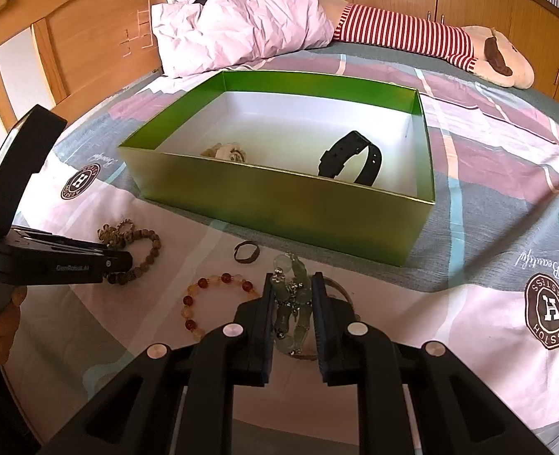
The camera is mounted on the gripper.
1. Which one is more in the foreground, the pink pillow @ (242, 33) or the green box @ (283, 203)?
the green box
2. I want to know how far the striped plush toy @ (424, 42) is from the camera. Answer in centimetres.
62 centimetres
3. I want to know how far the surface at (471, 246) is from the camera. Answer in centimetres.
18 centimetres
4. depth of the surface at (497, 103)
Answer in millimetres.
395 millimetres
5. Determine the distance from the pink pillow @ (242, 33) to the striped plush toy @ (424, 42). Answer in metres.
0.65 metres
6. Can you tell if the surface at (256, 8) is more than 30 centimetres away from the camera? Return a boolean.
true
